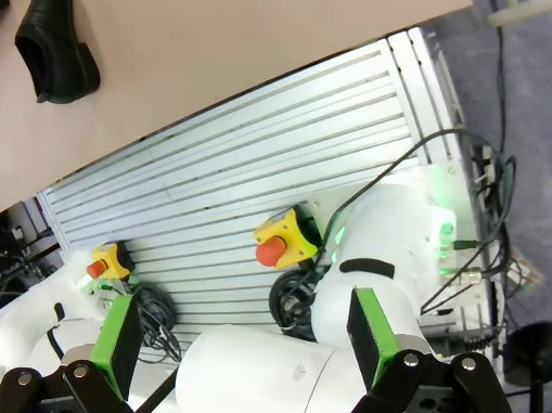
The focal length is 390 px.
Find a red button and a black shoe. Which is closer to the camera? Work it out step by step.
Red button: pixel (268, 252), depth ≈ 58.2 cm
Black shoe: pixel (61, 64), depth ≈ 49.3 cm
Comparison: 49.3 < 58.2
Closer: black shoe
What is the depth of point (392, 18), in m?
0.343
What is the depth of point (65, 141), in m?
0.663
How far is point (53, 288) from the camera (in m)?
0.890
